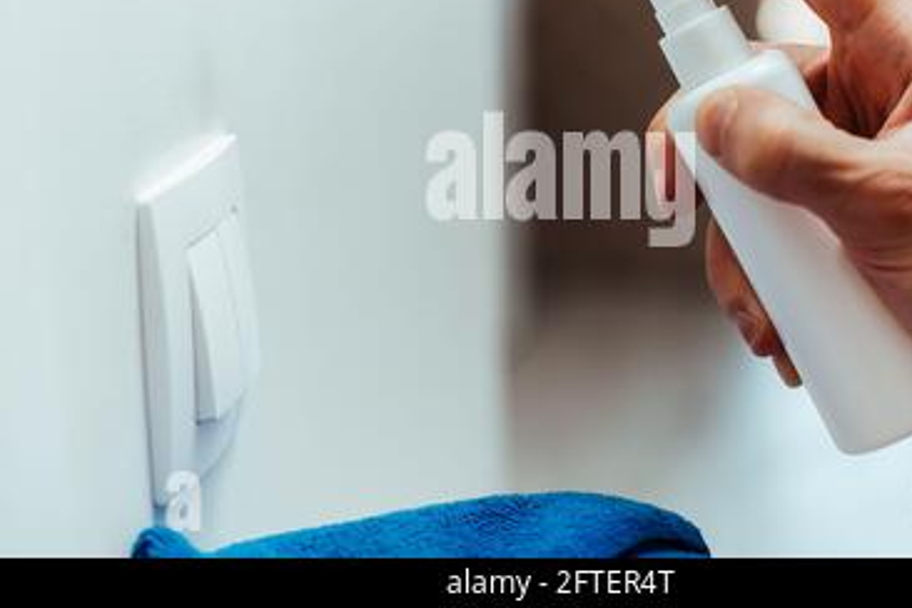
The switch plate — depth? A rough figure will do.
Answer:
56 centimeters
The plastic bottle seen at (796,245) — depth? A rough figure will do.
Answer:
54 centimeters
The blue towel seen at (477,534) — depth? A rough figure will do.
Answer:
54 centimeters
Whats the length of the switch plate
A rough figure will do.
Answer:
10 centimeters
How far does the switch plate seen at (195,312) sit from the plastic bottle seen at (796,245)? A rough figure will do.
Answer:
16 centimeters
